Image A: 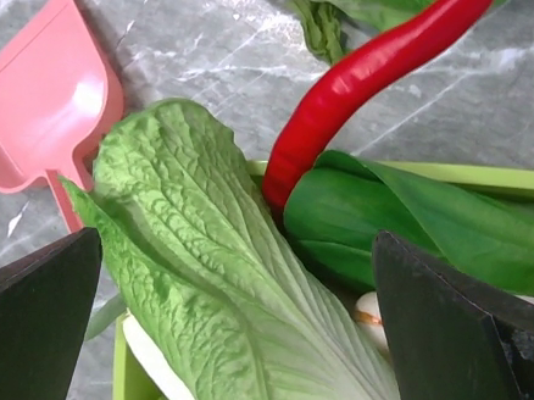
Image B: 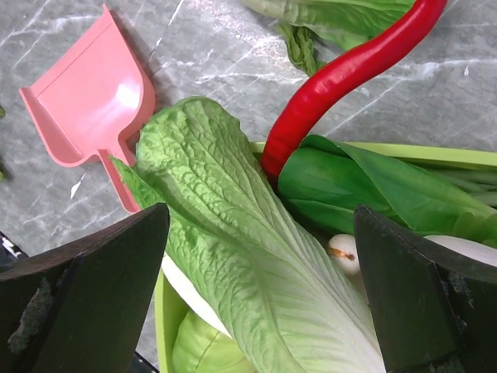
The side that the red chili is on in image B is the right.
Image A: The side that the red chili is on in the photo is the right.
